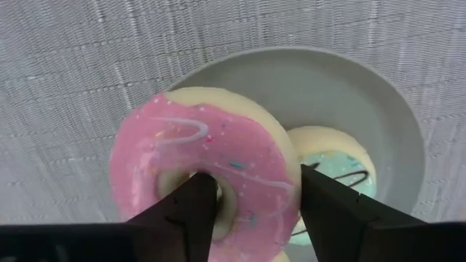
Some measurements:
Approaching the pink donut seen at (207, 157): gripper up or down in frame?
Answer: up
The pink donut seen at (207, 157) is the target. Which way does the green-white donut seen at (335, 171) have to move in the image to reach it, right or left?
Answer: left
With the green-white donut seen at (335, 171) as the destination, does the pink donut seen at (207, 157) travel closer to the camera or farther from the camera?
Answer: farther
